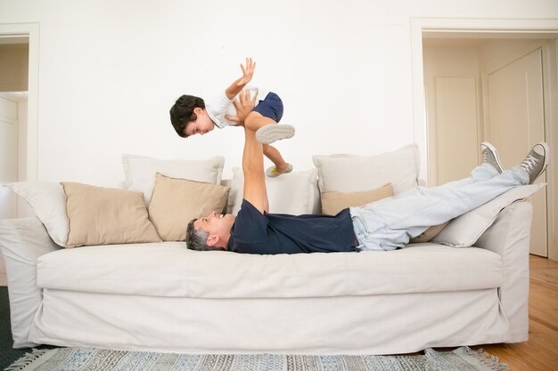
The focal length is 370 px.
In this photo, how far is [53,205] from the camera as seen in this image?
1990 millimetres

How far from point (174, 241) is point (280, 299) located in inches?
37.9

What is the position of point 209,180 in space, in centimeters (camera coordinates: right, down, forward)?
(-48, -4, 254)

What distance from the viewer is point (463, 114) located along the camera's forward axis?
532cm

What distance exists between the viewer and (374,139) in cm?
324

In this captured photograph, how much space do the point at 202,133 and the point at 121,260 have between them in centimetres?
101

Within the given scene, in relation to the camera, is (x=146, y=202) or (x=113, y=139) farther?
(x=113, y=139)

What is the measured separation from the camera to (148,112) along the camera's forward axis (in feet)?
10.6

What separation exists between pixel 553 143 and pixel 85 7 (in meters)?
4.87

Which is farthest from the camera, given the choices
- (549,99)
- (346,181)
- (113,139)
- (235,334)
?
(549,99)

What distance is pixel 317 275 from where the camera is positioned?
1.57 metres

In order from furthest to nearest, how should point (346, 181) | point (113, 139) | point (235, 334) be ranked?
point (113, 139), point (346, 181), point (235, 334)

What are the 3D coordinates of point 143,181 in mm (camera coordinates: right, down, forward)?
(-933, -24, 2533)

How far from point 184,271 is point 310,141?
1921 millimetres

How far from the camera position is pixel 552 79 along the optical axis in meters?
3.97

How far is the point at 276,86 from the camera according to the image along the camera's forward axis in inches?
127

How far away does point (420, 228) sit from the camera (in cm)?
190

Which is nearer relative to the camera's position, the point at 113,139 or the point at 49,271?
the point at 49,271

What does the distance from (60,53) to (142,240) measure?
7.16ft

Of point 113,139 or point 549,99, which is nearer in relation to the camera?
point 113,139

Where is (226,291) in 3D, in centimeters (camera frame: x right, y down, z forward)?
(-22, 45, 158)

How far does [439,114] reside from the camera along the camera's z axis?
17.6 feet

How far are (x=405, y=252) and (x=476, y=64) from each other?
485 centimetres
